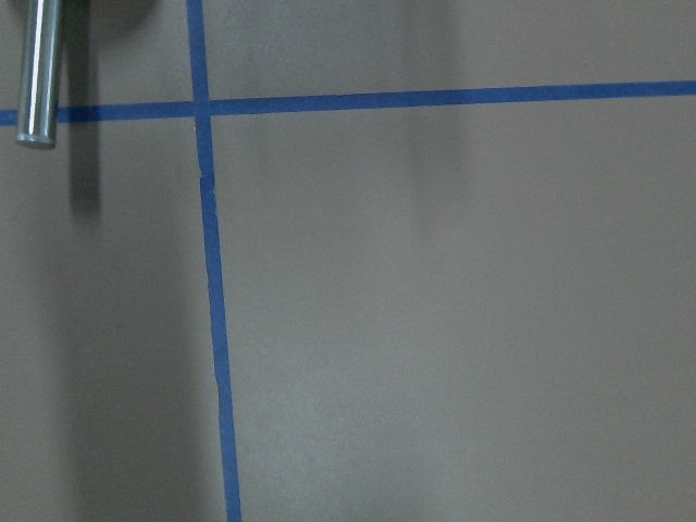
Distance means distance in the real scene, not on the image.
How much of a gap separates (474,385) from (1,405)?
315 millimetres

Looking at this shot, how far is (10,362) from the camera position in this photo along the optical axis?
1.062ft

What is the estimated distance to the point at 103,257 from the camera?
325 millimetres

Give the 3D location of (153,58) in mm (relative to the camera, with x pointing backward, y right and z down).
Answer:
(-319, -124, -128)

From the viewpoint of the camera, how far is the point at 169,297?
33.0 cm

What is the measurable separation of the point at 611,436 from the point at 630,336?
7.4 cm

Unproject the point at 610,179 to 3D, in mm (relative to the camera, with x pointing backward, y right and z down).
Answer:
(-351, 182, -55)

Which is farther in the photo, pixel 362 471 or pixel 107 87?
pixel 362 471

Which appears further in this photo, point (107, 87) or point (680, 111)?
point (680, 111)

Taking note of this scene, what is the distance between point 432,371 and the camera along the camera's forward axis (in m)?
0.35

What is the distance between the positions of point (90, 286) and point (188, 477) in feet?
0.47

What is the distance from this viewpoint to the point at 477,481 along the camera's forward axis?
0.36m

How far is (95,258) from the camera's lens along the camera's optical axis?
0.32 m

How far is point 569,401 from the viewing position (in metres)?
0.36

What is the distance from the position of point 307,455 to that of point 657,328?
26.5 cm

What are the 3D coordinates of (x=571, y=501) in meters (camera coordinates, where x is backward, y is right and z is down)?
(-0.365, 0.161, 0.176)

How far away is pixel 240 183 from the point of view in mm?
329

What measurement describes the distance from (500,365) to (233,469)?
19.7cm

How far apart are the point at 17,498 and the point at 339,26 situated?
0.38 meters

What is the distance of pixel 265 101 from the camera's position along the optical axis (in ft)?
1.07

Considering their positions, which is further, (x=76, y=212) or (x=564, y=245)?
(x=564, y=245)
